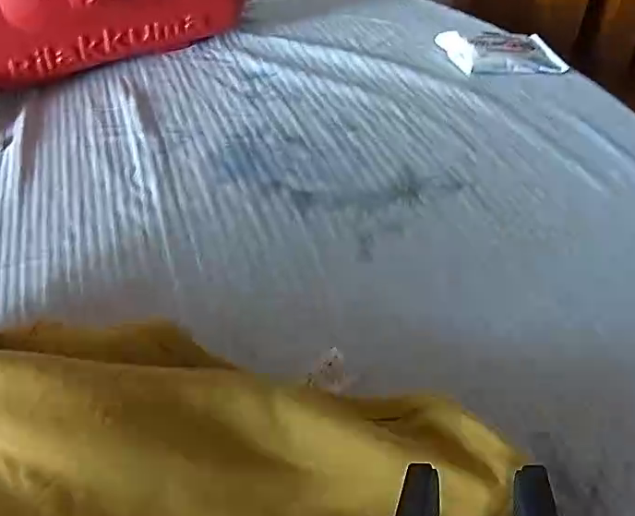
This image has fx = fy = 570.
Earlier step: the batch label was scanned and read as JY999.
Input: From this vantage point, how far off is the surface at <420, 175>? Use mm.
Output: 402
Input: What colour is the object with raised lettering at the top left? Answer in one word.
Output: Red
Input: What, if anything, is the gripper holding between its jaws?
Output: The gripper doesn't appear to be holding anything, though its open jaws are over the yellow cloth.
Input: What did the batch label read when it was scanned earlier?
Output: The batch label read JY999.
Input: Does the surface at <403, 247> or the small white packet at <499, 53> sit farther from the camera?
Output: small white packet at <499, 53>
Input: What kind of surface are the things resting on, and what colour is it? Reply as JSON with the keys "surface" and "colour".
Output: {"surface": "wrinkled, stained sheet or cover", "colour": "grey"}
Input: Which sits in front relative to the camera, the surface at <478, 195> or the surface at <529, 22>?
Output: surface at <478, 195>
